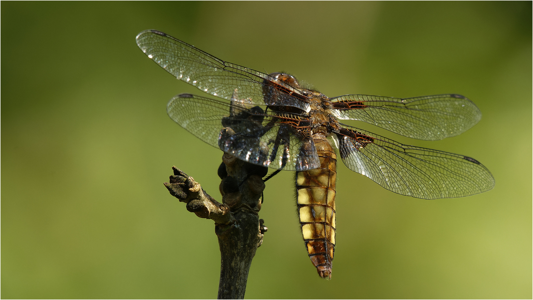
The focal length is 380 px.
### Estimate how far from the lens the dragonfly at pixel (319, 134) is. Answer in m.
Roughly 0.069 metres.

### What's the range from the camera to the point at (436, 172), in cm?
Looks like 7.1 centimetres.

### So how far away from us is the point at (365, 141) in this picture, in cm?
Maybe 7.2 centimetres.

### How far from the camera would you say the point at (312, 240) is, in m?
It's 0.063 metres away.

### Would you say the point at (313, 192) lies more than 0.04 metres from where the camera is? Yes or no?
yes

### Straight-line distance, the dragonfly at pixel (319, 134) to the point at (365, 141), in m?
0.010 metres

